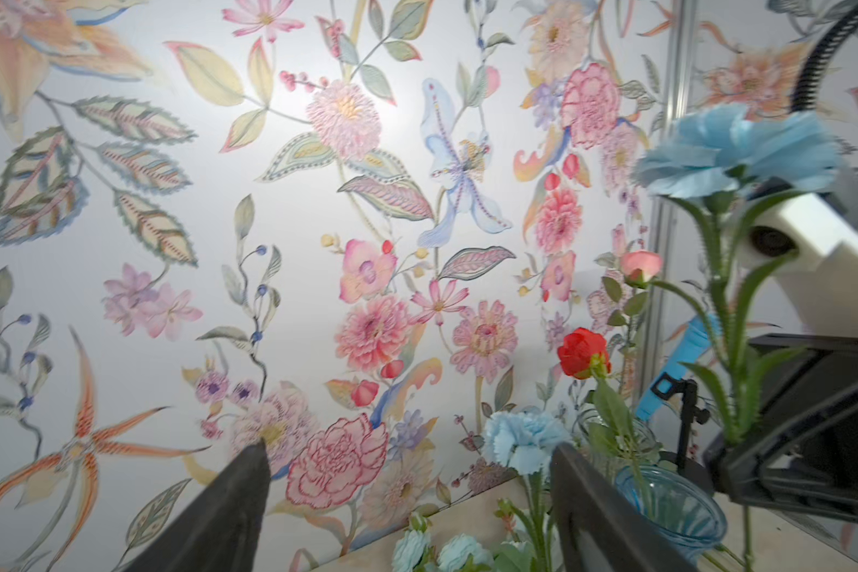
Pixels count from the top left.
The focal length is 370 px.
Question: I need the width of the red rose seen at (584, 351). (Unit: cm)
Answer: 6.8 cm

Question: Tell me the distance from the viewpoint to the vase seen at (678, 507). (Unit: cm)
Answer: 40.7 cm

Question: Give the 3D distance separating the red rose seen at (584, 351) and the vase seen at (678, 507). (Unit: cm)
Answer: 19.2 cm

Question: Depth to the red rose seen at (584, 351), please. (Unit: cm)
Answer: 54.0 cm

